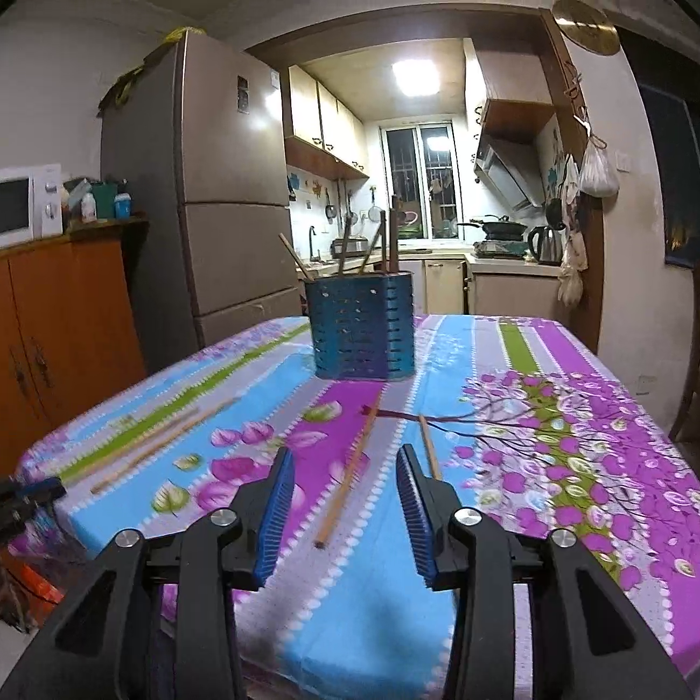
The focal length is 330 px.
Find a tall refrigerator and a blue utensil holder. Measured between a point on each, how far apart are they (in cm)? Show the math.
Tall refrigerator: at (196, 142), depth ≈ 76.7 cm
Blue utensil holder: at (361, 317), depth ≈ 42.2 cm
Offset across the image ≈ 77.7 cm
Depth offset = 76.7 - 42.2 = 34.5 cm
Distance = √(offset across the image² + depth offset²) = √(77.7² + 34.5²) = 85.0 cm
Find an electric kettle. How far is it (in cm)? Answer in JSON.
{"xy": [546, 249], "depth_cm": 139.1}
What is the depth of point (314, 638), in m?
0.128
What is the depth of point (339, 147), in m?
2.266
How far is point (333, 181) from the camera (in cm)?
309.6
